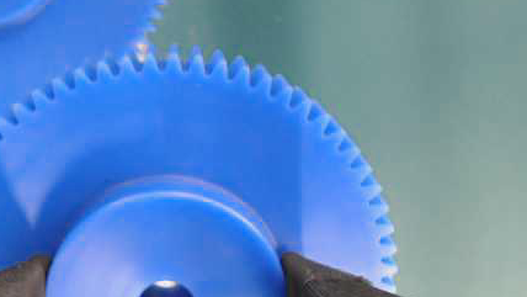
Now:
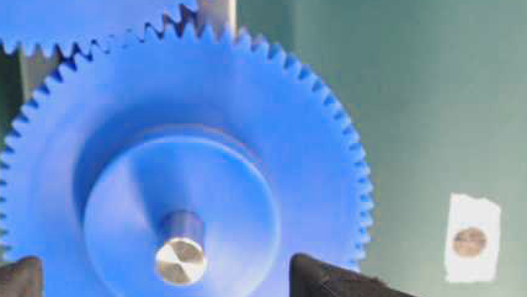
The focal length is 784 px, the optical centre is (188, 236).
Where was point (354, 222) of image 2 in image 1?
moved
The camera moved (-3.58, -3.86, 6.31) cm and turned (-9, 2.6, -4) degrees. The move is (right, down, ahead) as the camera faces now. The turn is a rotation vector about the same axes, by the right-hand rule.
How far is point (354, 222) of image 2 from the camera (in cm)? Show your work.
Match in image 1: it moved, so can't triangulate
Depth ≈ 20.7 cm
